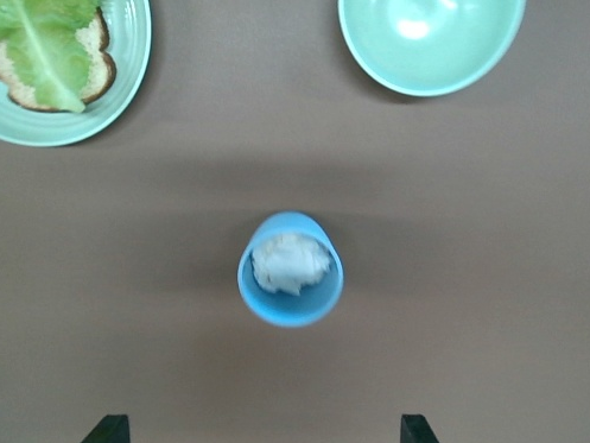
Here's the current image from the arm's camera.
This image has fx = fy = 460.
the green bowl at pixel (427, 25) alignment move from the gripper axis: right by 4.7 inches and up by 9.0 inches
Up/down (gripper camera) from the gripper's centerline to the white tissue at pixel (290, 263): up
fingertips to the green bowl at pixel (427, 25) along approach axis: 9.2 inches
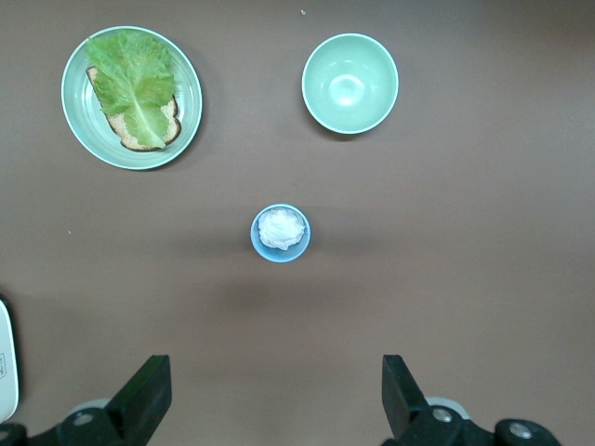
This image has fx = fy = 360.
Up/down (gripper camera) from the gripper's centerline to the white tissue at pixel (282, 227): up
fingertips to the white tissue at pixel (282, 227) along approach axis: 13.8 inches
